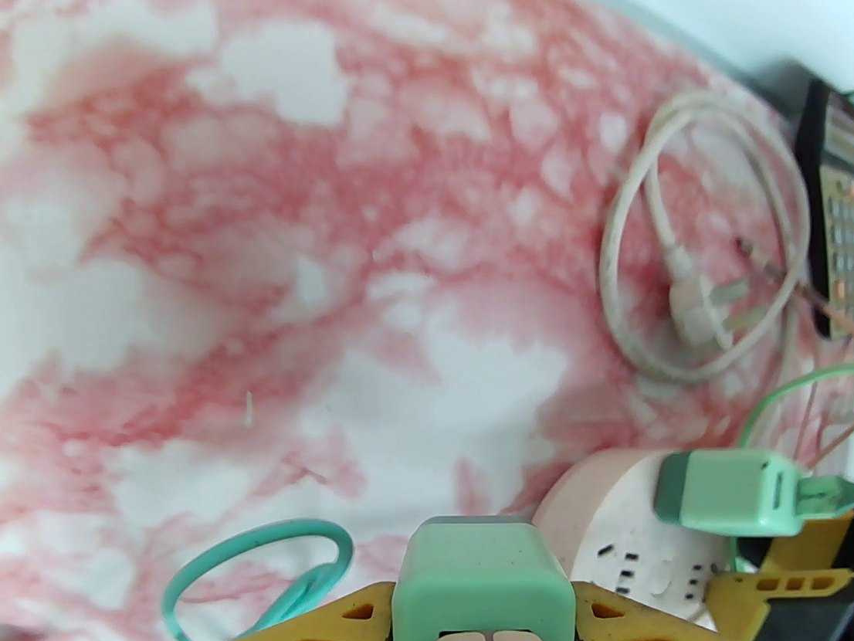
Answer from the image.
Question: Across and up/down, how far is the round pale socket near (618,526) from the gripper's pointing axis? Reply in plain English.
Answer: In the gripper frame, pointing the fingers straight at the round pale socket near (618,526) calls for a shift of 0.054 m to the right and 0.046 m down.

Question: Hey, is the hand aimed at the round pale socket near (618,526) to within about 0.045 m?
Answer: nope

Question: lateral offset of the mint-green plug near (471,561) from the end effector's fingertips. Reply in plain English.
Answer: For the mint-green plug near (471,561): 0.004 m to the right.

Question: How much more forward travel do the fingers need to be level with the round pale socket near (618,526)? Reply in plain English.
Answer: About 0.056 m, forward only.

